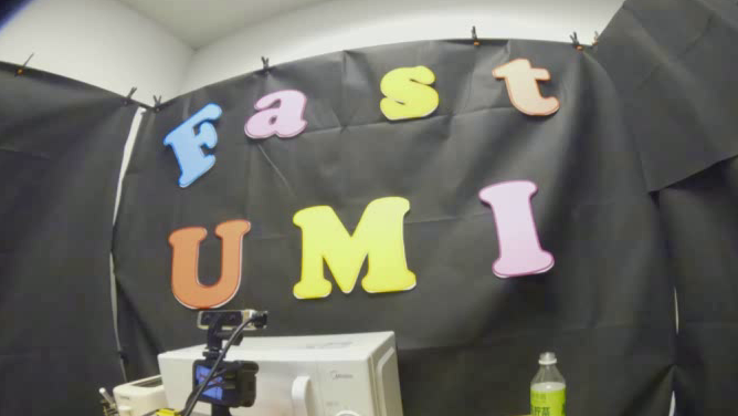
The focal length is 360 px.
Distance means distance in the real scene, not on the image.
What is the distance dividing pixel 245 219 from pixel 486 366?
83.9 cm

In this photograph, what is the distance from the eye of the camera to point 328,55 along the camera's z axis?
1207 mm

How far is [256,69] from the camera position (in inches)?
51.40

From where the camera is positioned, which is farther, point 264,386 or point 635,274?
point 635,274

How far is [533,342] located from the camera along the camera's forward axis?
29.80 inches

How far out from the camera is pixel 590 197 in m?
0.848

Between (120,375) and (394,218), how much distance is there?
1.029 m

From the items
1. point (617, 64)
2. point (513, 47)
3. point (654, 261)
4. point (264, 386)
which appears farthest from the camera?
point (513, 47)

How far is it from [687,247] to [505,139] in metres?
0.610

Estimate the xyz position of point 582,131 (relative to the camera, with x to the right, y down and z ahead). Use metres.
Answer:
(0.623, -0.306, 0.913)

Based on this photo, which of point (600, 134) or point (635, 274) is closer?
point (635, 274)

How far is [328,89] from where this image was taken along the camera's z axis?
1154mm

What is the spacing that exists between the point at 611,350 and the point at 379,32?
151.7cm

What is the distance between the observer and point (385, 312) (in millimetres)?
869

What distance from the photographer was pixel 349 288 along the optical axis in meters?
0.918

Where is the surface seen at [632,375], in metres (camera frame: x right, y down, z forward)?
(0.713, 0.464, 0.647)

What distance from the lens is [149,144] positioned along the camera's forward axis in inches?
43.51

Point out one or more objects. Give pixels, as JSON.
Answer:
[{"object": "white wall", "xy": [403, 12]}]
